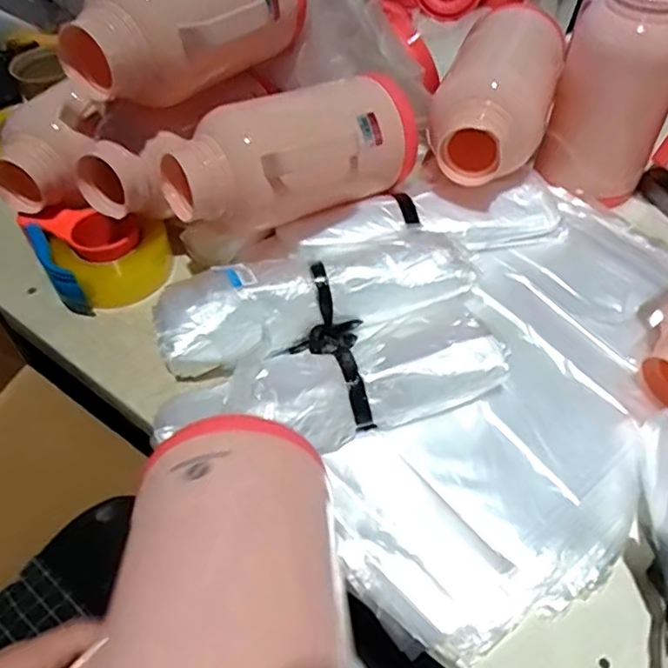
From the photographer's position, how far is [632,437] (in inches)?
20.80

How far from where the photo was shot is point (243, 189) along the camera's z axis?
55.2cm

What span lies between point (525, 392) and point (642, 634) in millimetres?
207

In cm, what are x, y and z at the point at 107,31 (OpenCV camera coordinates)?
(-19.6, -26.2, 52.8)

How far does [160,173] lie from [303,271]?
161mm

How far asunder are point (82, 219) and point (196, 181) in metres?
0.160

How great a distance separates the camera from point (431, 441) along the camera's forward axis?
1.739 ft

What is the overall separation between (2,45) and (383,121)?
1.537ft

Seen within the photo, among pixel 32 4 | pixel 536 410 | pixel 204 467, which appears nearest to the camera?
pixel 204 467

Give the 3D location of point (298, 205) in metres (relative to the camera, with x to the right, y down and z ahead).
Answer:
(-0.035, -0.126, 0.599)

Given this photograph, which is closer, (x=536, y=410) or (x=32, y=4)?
(x=536, y=410)

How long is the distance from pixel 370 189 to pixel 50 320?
1.208ft

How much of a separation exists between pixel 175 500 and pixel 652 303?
1.665 feet

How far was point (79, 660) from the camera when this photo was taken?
0.340 m

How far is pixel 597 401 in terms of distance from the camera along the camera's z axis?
550 mm

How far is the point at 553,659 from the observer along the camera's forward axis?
0.451 metres

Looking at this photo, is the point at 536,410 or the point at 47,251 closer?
the point at 536,410

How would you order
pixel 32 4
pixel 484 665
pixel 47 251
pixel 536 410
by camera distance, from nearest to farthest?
1. pixel 484 665
2. pixel 536 410
3. pixel 47 251
4. pixel 32 4

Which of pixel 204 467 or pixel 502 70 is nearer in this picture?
pixel 204 467

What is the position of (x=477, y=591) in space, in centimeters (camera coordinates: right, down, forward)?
(11.0, 19.8, 46.9)

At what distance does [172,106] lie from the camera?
0.578 meters

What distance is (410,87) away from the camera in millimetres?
721

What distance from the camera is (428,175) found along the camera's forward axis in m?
0.705
